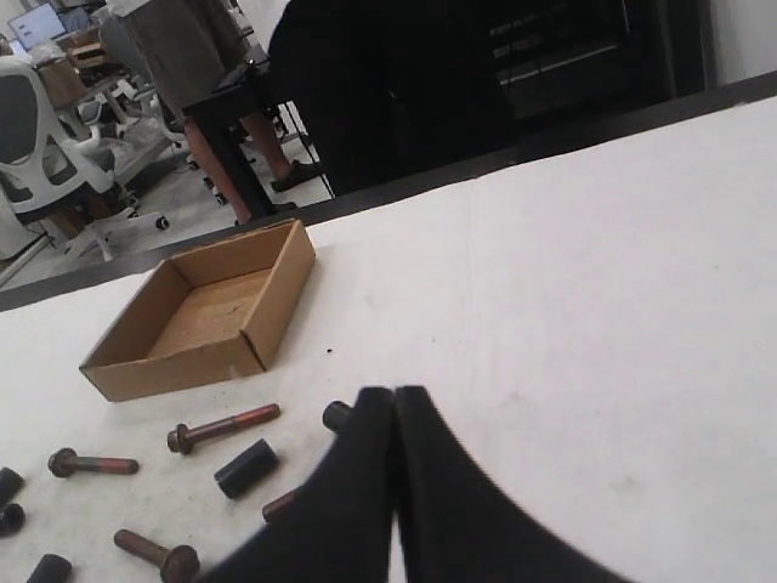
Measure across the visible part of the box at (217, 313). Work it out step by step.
True size ≈ 17.6 cm
Edges: (90, 351), (303, 288)
Apparent size = sqrt((303 - 90)^2 + (351 - 288)^2) = 222 px
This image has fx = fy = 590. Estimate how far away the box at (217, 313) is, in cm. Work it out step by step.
Depth = focal length * true size / apparent size = 590 * 17.6 / 222 = 46.8 cm
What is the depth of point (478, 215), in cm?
49.2
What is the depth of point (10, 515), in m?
0.39
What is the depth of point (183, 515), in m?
0.34
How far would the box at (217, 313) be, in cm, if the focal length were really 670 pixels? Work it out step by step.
Depth = focal length * true size / apparent size = 670 * 17.6 / 222 = 53.1 cm
